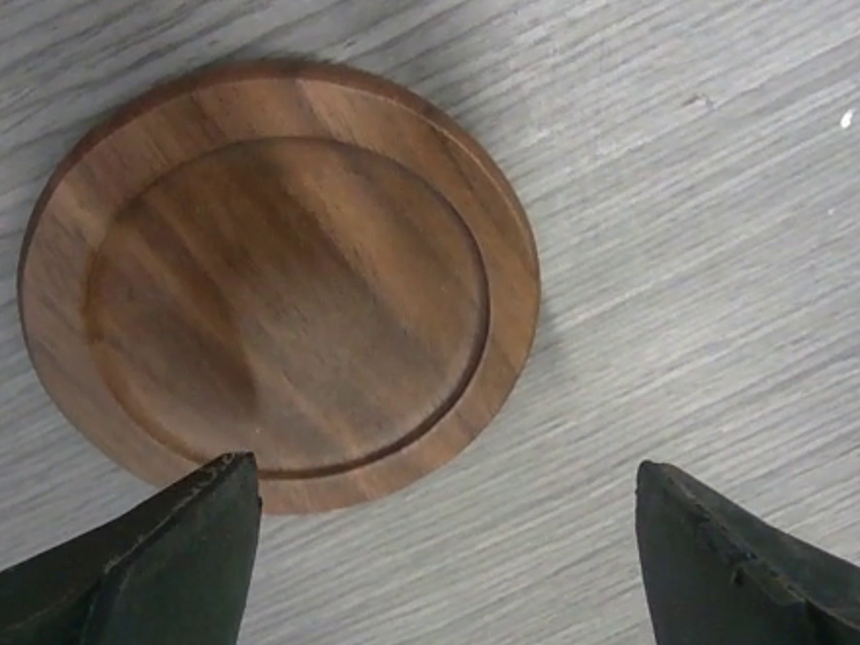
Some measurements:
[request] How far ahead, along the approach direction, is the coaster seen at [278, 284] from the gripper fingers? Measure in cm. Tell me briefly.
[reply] 2.4 centimeters in the pointing direction.
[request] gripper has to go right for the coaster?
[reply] no
